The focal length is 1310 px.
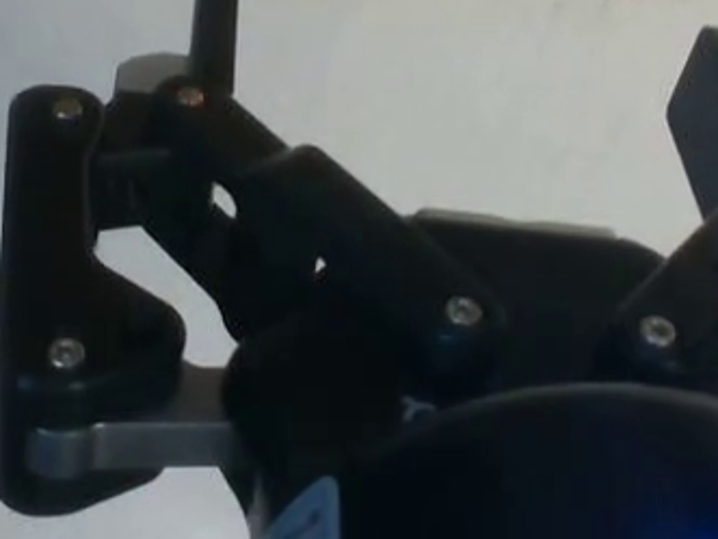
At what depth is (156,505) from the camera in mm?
673

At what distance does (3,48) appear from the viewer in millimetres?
490

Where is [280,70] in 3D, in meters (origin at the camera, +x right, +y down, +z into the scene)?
(-0.031, -0.078, 0.508)

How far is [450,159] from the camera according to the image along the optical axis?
21.45 inches

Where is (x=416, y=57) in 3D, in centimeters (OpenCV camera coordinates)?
(2.2, -8.2, 51.0)

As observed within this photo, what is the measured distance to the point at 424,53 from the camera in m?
0.509

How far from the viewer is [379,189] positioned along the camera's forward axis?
0.551 m

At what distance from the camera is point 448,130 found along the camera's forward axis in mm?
535

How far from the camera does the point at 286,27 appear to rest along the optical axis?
496mm

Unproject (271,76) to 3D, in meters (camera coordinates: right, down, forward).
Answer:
(-0.034, -0.075, 0.510)

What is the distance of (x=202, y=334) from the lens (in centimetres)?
59.3

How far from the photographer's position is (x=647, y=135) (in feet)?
1.789
